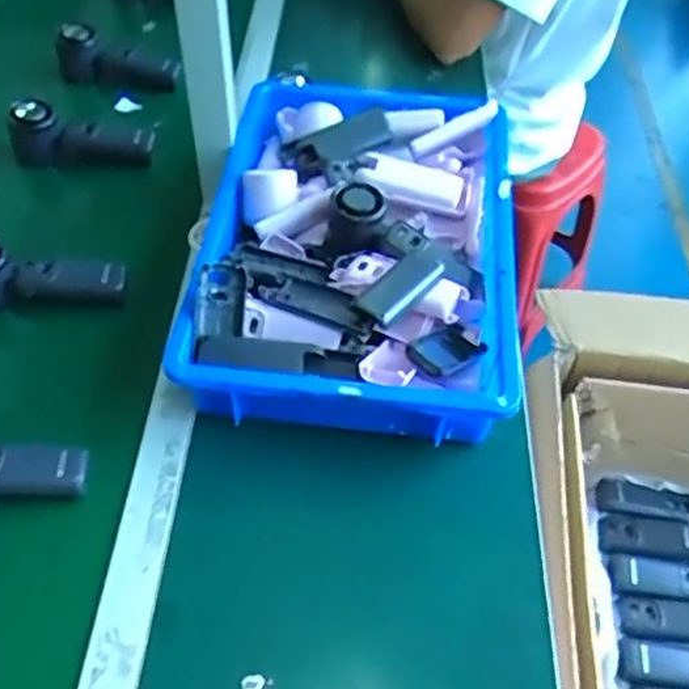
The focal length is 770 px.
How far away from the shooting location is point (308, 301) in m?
0.67

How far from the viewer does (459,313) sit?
72.8 centimetres

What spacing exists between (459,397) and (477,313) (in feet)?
0.48

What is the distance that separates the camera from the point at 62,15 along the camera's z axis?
57.45 inches

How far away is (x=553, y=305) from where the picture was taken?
0.88 meters

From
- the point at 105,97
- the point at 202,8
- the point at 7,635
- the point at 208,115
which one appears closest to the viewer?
the point at 7,635

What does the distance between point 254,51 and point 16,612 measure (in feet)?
2.67

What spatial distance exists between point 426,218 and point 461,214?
36 mm

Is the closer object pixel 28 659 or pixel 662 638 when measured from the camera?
pixel 28 659

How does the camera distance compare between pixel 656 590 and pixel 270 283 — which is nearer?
pixel 270 283

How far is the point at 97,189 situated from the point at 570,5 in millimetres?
717

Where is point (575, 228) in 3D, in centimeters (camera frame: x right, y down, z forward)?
(49.2, -24.6, 165.0)

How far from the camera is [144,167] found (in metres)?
0.92

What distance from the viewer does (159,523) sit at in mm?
620

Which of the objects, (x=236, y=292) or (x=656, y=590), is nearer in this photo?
(x=236, y=292)

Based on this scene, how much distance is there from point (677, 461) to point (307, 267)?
0.45 metres

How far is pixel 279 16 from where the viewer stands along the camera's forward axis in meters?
1.15

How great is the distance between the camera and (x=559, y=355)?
0.77m

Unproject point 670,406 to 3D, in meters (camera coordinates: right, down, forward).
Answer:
(0.325, 0.062, 0.770)

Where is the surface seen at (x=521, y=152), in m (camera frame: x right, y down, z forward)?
(0.305, -0.330, 1.337)

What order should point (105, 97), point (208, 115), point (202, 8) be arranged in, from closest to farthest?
point (202, 8)
point (208, 115)
point (105, 97)

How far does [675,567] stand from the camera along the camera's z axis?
78.7 cm

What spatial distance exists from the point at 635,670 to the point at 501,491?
0.782ft
